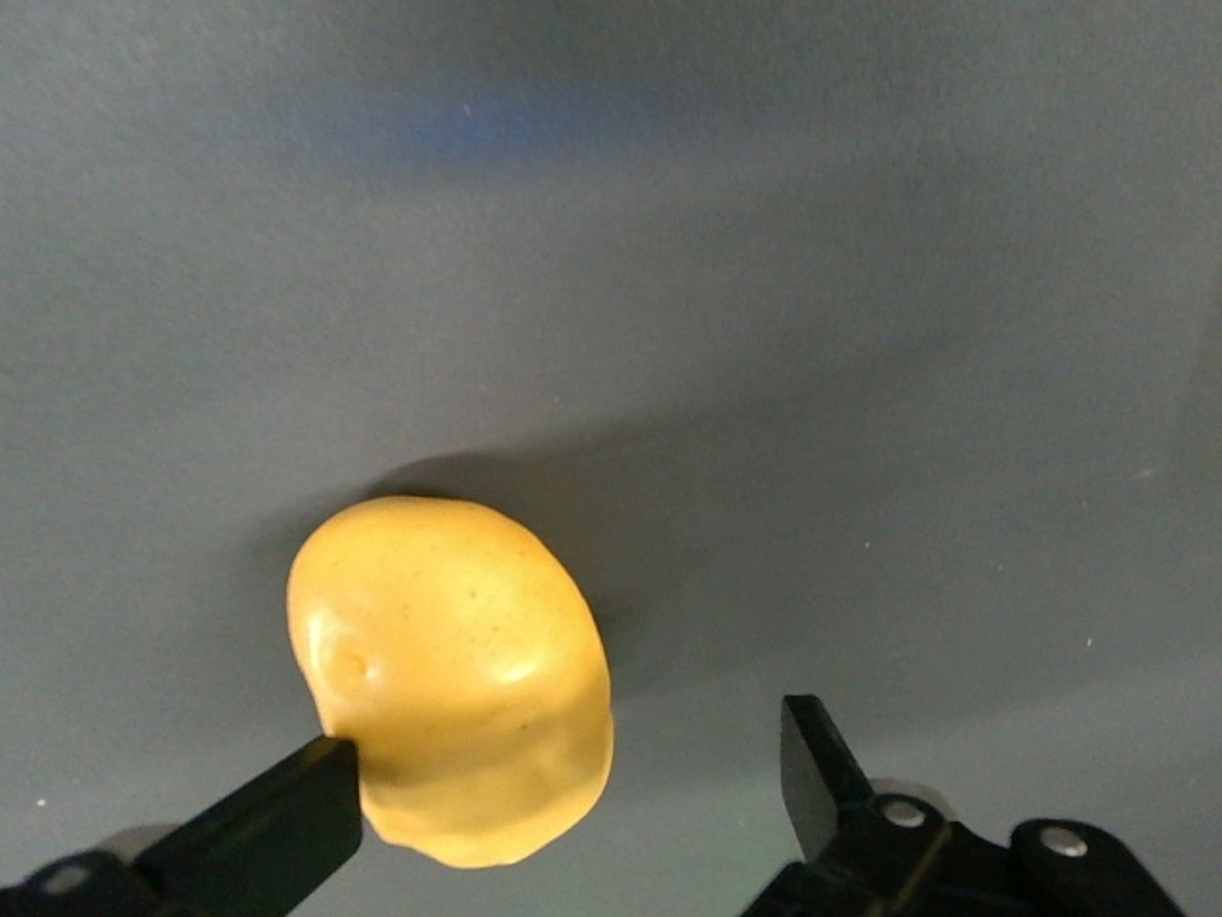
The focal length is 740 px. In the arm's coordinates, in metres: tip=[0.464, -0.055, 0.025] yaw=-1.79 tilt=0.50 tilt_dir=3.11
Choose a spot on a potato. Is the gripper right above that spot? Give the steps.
Potato: pixel (457, 679)
Going straight down, the gripper lands at: (570, 746)
Offset right in the picture ≈ -0.019 m
Offset up in the picture ≈ 0.035 m
Picture right, in the arm's axes = (cos(yaw), sin(yaw)) = (cos(-1.79), sin(-1.79)) = (-0.217, -0.976)
Picture up, in the arm's axes = (-sin(yaw), cos(yaw)) = (0.976, -0.217)
Move = offset right × picture right + offset up × picture up = -0.019 × (-0.217, -0.976) + 0.035 × (0.976, -0.217) = (0.038, 0.011) m
Target = tip + move = (0.464, -0.055) + (0.038, 0.011) = (0.502, -0.044) m
Distance to move = √(0.038² + 0.011²) = 0.040 m
Lined up (within 0.02 m)? 0.040 ≥ 0.02, so no
